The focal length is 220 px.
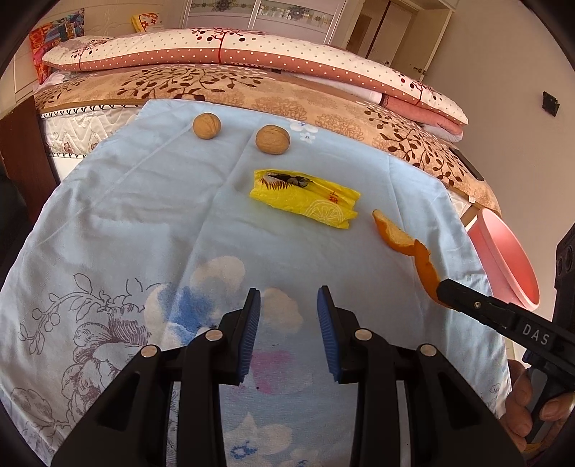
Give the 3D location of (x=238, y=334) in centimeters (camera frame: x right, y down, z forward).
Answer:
(-2.0, 3.9, 8.0)

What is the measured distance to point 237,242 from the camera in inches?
6.24

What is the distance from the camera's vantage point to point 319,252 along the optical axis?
173 millimetres

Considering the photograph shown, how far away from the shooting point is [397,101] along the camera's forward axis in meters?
0.540

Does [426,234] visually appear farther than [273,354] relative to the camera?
Yes

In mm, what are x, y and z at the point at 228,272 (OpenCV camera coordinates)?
(-40, 24, 141)

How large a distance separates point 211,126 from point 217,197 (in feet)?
0.348

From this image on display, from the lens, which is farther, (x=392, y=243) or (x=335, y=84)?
(x=335, y=84)

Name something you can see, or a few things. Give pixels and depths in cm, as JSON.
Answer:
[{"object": "pale blue cloth", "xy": [143, 215], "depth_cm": 14.7}, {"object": "crumpled yellow wrapper", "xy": [306, 202], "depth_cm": 17.5}]

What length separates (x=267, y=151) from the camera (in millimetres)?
237

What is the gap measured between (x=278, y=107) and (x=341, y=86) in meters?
0.321

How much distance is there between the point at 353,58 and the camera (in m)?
0.457

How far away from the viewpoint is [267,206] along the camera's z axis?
0.620ft

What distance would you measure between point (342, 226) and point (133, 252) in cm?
16.9

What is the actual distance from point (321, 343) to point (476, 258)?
26.1 centimetres

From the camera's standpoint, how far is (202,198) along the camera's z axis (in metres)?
0.175

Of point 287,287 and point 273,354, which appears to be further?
point 287,287

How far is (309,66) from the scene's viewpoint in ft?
1.567
